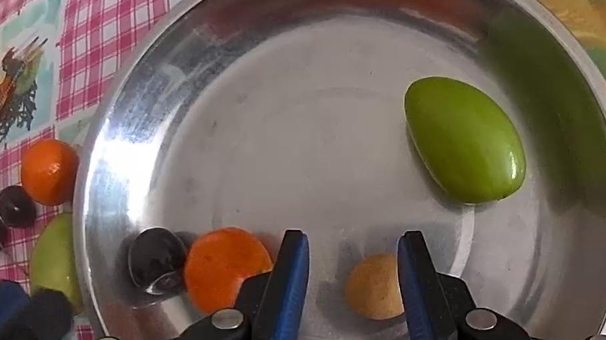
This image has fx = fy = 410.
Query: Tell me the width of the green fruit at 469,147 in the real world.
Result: ~3.5 cm
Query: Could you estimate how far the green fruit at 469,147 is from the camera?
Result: ~13.8 cm
